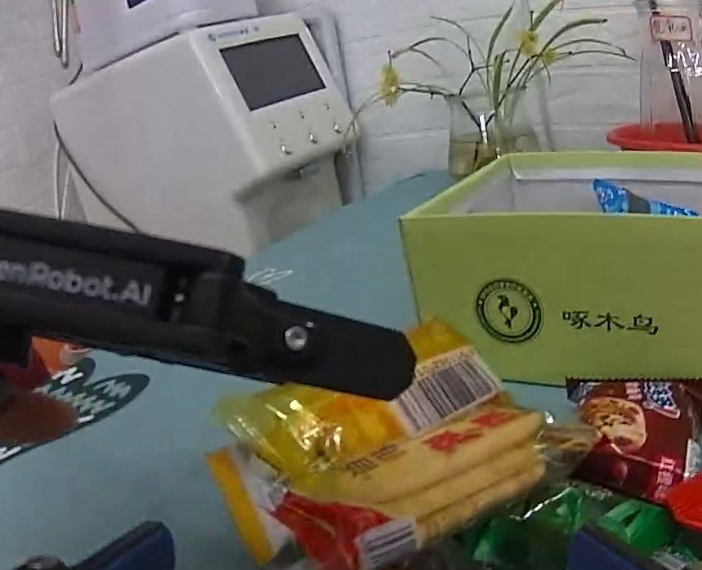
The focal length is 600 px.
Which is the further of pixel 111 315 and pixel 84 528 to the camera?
pixel 84 528

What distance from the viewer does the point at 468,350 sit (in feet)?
0.801

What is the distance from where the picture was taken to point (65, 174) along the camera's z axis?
3.376ft

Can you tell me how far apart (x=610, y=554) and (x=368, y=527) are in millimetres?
70

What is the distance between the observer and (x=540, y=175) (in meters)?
0.412

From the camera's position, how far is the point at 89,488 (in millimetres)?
298

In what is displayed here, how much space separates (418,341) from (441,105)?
0.656 m

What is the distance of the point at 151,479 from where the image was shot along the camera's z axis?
29.4 centimetres

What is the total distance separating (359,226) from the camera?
0.668 metres

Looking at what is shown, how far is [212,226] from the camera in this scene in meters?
0.835

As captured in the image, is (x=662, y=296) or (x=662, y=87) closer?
(x=662, y=296)

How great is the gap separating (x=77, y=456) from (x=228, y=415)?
0.559 ft

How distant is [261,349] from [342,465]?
0.261ft

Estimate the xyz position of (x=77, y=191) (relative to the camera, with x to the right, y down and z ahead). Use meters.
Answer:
(-0.494, -0.183, 1.026)

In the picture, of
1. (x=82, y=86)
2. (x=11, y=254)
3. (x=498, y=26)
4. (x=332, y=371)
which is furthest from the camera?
(x=82, y=86)

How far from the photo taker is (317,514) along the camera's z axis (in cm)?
16.6

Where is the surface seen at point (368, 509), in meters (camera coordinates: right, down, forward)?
(0.005, 0.061, 0.159)

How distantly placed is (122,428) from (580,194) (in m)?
0.338

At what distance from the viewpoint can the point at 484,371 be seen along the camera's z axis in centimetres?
23.9

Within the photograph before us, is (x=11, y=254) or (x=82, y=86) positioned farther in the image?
(x=82, y=86)

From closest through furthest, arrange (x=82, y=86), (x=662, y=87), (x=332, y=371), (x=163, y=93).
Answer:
1. (x=332, y=371)
2. (x=662, y=87)
3. (x=163, y=93)
4. (x=82, y=86)

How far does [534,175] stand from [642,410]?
23.8 centimetres

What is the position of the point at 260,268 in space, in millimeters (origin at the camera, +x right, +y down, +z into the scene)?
(-88, -17, 596)
